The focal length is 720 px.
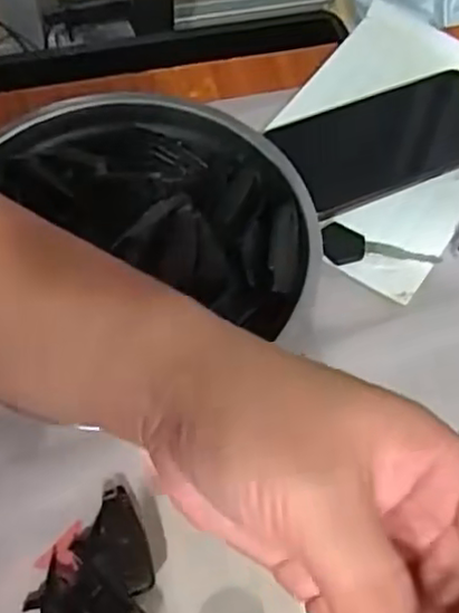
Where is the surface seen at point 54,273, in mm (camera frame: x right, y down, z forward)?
(-56, -11, 235)

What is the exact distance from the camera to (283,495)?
6.87 inches

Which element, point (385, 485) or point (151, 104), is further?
point (151, 104)

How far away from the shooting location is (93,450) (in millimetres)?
379

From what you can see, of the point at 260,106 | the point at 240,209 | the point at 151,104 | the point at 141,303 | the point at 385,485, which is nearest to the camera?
the point at 385,485

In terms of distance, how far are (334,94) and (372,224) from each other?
0.352ft

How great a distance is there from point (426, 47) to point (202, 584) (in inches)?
15.42

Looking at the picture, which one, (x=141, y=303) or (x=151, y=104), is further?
(x=151, y=104)

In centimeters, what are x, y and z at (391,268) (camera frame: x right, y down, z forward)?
(10.1, -2.4, 43.9)

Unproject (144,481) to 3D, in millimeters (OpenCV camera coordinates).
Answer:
(-43, 89, 374)

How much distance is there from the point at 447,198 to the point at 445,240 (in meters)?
0.034

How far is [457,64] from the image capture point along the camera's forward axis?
1.658 feet

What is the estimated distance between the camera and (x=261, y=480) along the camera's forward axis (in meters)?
0.175

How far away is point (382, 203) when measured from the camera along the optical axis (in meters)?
0.458

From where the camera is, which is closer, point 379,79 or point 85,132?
point 85,132

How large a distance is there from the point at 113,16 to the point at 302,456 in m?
1.081

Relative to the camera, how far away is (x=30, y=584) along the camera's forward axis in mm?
357

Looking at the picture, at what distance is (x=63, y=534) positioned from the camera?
366 mm

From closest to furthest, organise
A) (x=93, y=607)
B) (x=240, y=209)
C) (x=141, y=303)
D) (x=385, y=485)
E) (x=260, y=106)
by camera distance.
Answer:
1. (x=385, y=485)
2. (x=141, y=303)
3. (x=93, y=607)
4. (x=240, y=209)
5. (x=260, y=106)

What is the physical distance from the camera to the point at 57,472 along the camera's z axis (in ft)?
1.234

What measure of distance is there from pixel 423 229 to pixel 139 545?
9.99 inches

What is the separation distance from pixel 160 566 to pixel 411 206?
26.5cm

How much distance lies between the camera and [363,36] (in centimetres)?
51.2
